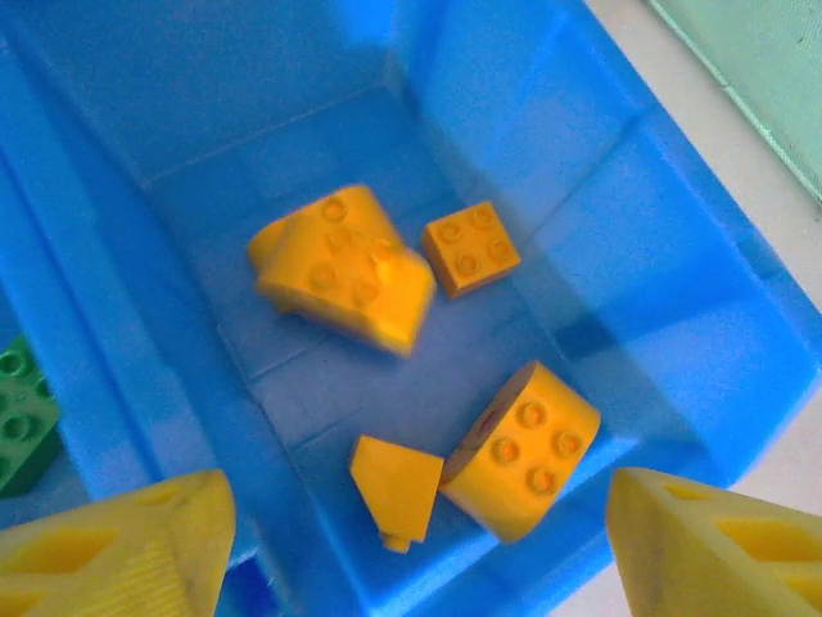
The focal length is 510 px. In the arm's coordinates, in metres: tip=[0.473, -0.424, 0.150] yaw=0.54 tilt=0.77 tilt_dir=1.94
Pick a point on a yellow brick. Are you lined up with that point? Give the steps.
Yellow brick: pixel (509, 469)
Where the gripper would land if lowered vertically: (379, 484)
Offset right in the image ≈ 0.046 m
Offset up in the image ≈ 0.004 m
Image right, in the arm's axes = (cos(yaw), sin(yaw)) = (cos(0.54), sin(0.54)) = (0.858, 0.514)
Image up, in the arm's axes = (-sin(yaw), cos(yaw)) = (-0.514, 0.858)
Move = offset right × image right + offset up × image up = 0.046 × (0.858, 0.514) + 0.004 × (-0.514, 0.858) = (0.037, 0.027) m
Target = tip + move = (0.473, -0.424) + (0.037, 0.027) = (0.510, -0.397) m
Length of the move = √(0.037² + 0.027²) = 0.046 m
Lined up (within 0.02 m)? 0.046 ≥ 0.02, so no
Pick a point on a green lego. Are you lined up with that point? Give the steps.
Green lego: pixel (30, 437)
Where the gripper would land if lowered vertically: (379, 484)
Offset right in the image ≈ -0.121 m
Offset up in the image ≈ 0.016 m
Image right, in the arm's axes = (cos(yaw), sin(yaw)) = (cos(0.54), sin(0.54)) = (0.858, 0.514)
Image up, in the arm's axes = (-sin(yaw), cos(yaw)) = (-0.514, 0.858)
Move = offset right × image right + offset up × image up = -0.121 × (0.858, 0.514) + 0.016 × (-0.514, 0.858) = (-0.112, -0.048) m
Target = tip + move = (0.473, -0.424) + (-0.112, -0.048) = (0.361, -0.472) m
Length of the move = √((-0.112)² + (-0.048)²) = 0.122 m
Lined up (within 0.02 m)? 0.122 ≥ 0.02, so no
